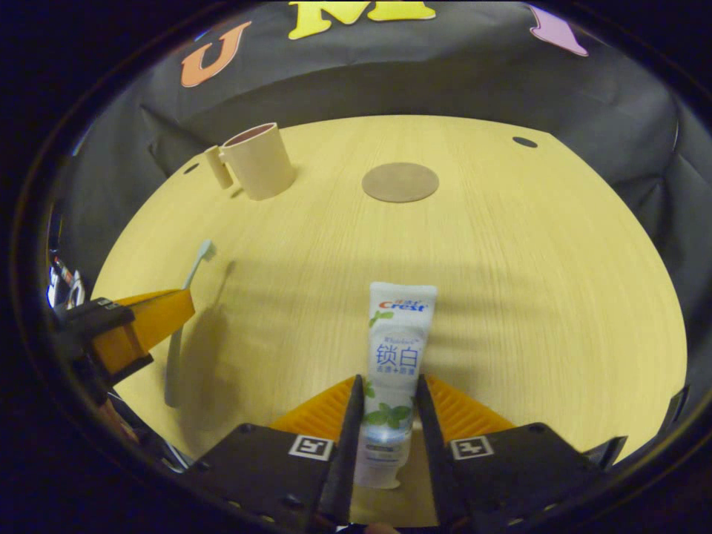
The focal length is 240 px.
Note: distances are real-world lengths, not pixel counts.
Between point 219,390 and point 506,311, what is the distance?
0.23 m

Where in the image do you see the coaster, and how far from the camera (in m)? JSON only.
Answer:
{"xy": [401, 182], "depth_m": 0.244}

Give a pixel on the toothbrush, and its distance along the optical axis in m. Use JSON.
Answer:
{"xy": [203, 253], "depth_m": 0.183}

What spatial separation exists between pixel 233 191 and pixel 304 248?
205 millimetres

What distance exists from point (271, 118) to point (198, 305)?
21.74 inches

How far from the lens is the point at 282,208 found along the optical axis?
251 millimetres

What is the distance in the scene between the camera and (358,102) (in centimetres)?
42.0

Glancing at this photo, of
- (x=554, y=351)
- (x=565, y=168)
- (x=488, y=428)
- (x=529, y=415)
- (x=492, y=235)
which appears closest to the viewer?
(x=488, y=428)

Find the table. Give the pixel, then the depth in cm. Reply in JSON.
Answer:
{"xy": [549, 297], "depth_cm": 13.8}

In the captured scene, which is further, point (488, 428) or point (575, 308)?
point (575, 308)

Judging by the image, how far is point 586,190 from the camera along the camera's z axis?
20.5cm

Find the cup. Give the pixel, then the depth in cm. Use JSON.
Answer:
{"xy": [256, 162], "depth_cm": 22.8}

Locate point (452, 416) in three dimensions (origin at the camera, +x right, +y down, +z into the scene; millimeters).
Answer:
(40, 76, 80)

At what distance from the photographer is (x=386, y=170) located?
265 mm

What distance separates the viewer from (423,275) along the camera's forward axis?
171 millimetres

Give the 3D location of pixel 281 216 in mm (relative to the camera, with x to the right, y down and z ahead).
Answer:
(-81, -60, 242)

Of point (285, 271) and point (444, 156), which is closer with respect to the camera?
point (285, 271)

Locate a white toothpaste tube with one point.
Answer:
[401,337]

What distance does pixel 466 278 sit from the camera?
6.40 inches

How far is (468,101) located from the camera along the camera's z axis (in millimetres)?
360

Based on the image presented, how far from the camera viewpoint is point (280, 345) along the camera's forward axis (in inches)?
6.16

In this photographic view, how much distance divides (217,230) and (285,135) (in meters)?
0.33
